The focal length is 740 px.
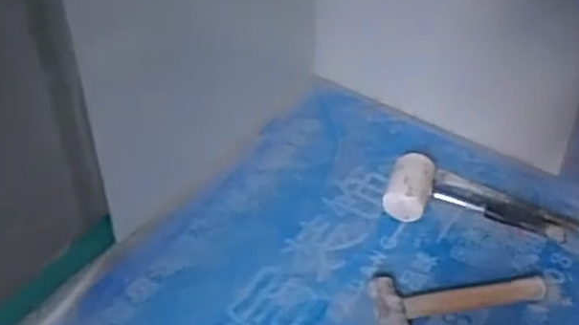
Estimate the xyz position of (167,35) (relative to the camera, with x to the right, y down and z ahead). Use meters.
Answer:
(-0.217, -0.227, 1.353)

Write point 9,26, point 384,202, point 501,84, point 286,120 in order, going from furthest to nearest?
point 501,84 → point 286,120 → point 384,202 → point 9,26

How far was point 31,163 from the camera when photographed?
3.060 ft

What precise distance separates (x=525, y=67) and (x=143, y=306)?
912mm

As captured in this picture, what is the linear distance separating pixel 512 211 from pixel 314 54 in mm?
548

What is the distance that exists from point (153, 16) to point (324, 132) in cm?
35.7

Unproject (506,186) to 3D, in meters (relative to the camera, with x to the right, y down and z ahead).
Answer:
(0.354, 0.041, 1.190)

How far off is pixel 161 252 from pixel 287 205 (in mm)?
202

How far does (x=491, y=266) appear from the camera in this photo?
43.59 inches

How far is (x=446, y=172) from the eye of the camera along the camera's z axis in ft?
4.005

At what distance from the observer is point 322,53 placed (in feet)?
4.941

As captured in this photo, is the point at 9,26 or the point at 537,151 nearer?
the point at 9,26

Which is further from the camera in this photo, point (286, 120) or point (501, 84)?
point (501, 84)

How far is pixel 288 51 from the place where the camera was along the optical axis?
1.486 metres

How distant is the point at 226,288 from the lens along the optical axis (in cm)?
106.4

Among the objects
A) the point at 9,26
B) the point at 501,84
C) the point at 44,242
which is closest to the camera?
the point at 9,26

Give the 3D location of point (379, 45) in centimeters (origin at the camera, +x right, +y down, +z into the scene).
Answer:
(18.2, -23.8, 149.3)

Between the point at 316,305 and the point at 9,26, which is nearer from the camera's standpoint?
the point at 9,26

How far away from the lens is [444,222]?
117.0 centimetres

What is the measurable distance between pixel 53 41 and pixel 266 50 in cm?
64.6

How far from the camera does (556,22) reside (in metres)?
1.441

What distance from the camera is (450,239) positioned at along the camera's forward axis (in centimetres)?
114.3

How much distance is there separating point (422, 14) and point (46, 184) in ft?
2.606
